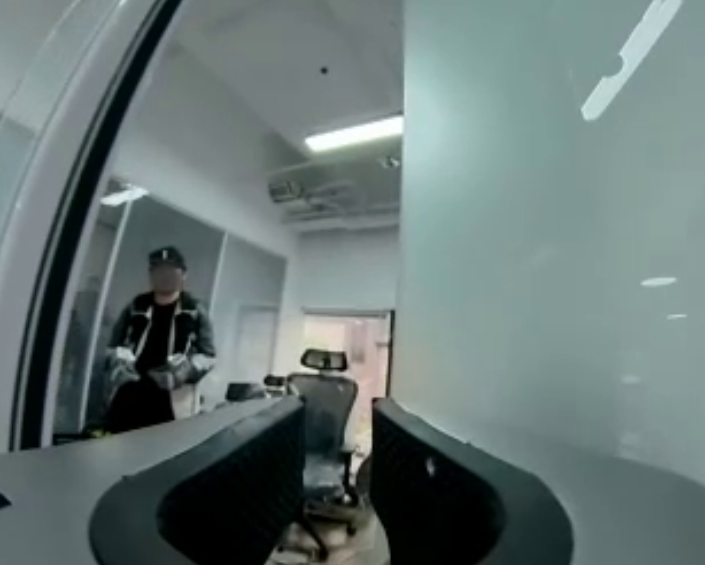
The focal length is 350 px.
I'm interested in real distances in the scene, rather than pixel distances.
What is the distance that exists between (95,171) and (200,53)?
304.0cm

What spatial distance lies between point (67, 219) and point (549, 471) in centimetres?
57.7

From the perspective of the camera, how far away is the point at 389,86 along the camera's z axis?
2.609 metres

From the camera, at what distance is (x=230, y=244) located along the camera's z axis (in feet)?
11.505

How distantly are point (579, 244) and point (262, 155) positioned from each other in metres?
3.895

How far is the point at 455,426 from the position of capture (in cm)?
49.7

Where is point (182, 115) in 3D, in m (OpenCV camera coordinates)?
(-1.625, -1.567, 2.832)

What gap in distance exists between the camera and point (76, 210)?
272 mm

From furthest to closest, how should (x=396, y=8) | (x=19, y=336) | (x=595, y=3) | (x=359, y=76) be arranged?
(x=359, y=76) > (x=396, y=8) > (x=595, y=3) > (x=19, y=336)

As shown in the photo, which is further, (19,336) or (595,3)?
(595,3)

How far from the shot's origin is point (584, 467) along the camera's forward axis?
32.7cm

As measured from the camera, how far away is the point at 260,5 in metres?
2.012

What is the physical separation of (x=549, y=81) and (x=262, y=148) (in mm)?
3805

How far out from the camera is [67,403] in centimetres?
205.0

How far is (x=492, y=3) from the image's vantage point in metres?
0.496

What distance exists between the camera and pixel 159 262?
6.448 ft

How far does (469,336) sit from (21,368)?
534mm

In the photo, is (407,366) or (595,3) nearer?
(595,3)

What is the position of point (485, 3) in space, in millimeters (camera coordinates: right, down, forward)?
(264, -515, 511)

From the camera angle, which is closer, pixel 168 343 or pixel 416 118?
pixel 416 118

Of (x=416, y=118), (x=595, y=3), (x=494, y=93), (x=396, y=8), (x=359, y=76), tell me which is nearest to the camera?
(x=595, y=3)

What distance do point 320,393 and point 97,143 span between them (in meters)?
2.263

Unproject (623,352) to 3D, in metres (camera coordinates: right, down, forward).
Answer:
(0.276, 0.079, 0.311)
